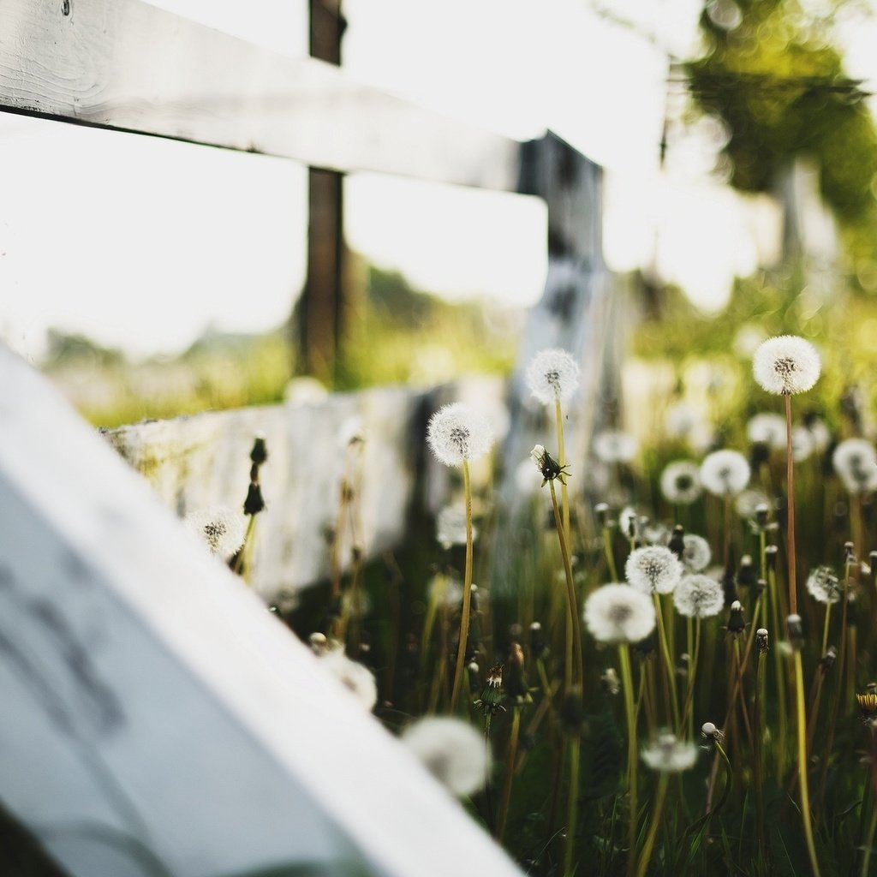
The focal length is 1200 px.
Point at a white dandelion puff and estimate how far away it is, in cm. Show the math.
Position in the image: (450, 753)
Opposite edges: (412, 723), (485, 780)
Size in the image = sqrt((485 - 412)^2 + (780 - 723)^2) = 93 px
Real size ≈ 4.6 cm
Depth = focal length * real size / size in the image = 1200 * 4.6 / 93 = 59.4 cm
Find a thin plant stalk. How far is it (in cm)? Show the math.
Position in the image: (466, 593)
Opposite edges: (455, 710), (468, 462)
Size in the image = sqrt((468 - 455)^2 + (710 - 462)^2) = 248 px
Real size ≈ 16.0 cm
Depth = focal length * real size / size in the image = 1200 * 16.0 / 248 = 77.4 cm
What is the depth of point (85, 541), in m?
0.500
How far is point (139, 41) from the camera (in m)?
0.813
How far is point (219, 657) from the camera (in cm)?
50.3
